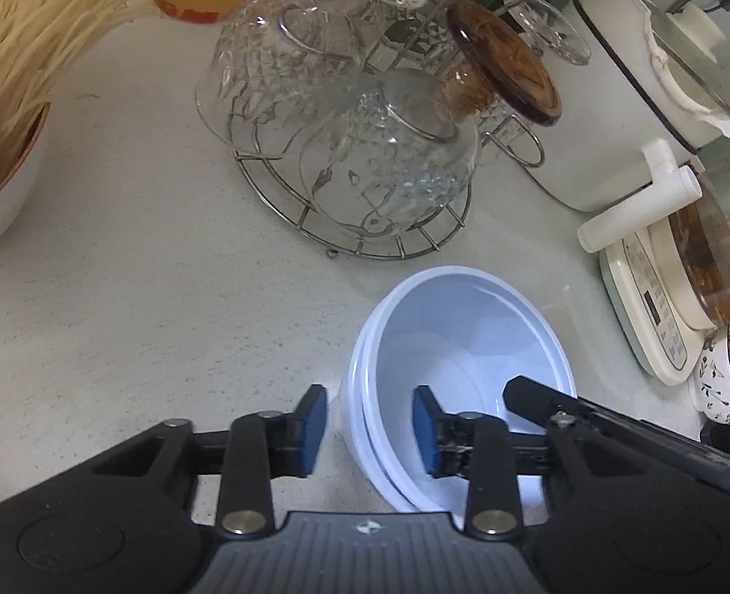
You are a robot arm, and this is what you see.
Estimate how far from the lens the spot at x=624, y=345 is.
Answer: Estimated at 13.0 inches.
Give me the range from the camera to the spot at x=639, y=148.
Answer: The spot at x=639, y=148 sits about 10.1 inches away.
Give the depth of the spot at x=330, y=519 relative to the camera.
Answer: 2.4 inches from the camera.
closer to camera: the spot at x=427, y=519 or the spot at x=504, y=456?
Answer: It's the spot at x=427, y=519.
